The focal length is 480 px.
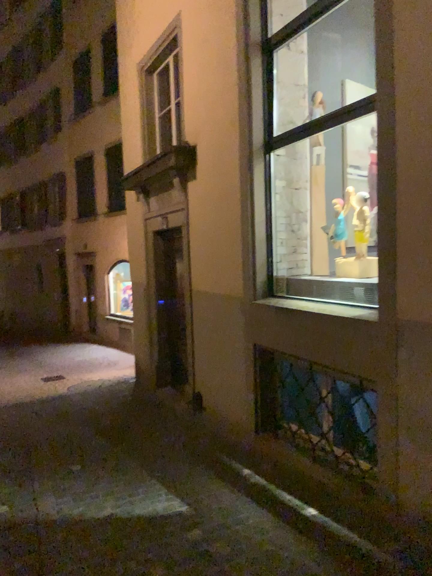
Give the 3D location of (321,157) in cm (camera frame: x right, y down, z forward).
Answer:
(100, -116, 448)

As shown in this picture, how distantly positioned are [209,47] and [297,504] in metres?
4.00

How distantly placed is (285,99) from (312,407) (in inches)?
112

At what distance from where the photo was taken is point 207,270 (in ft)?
16.4

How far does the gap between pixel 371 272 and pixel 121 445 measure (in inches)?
112

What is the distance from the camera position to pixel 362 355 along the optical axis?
10.1 ft

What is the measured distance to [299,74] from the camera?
4.59 metres

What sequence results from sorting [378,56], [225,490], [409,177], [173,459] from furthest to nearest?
[173,459], [225,490], [378,56], [409,177]

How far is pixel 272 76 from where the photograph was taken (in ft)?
13.9

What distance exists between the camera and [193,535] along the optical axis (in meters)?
2.93

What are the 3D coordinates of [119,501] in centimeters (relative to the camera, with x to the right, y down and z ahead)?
(-69, 159, 347)

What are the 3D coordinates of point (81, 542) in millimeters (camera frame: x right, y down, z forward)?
(-830, 1613, 2969)

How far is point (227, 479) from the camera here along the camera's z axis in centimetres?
375

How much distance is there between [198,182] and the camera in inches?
195

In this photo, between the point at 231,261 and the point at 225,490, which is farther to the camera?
the point at 231,261

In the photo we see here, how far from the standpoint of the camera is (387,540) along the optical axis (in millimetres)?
2738

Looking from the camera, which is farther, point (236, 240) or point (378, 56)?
point (236, 240)

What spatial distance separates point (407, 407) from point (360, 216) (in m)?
1.65

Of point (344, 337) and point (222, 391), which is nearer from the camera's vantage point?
point (344, 337)

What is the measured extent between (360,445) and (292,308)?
1.12 metres

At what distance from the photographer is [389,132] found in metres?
2.71

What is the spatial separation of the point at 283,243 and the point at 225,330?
1.05 metres

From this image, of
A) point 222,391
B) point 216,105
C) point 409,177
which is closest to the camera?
point 409,177
